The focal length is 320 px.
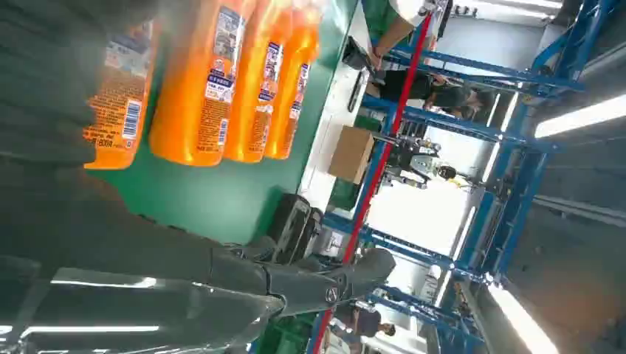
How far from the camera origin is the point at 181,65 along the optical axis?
0.332m

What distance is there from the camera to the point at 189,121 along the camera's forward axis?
0.340 meters

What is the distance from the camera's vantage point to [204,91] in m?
0.342

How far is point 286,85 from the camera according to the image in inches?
21.08

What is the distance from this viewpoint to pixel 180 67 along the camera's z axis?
1.090 feet
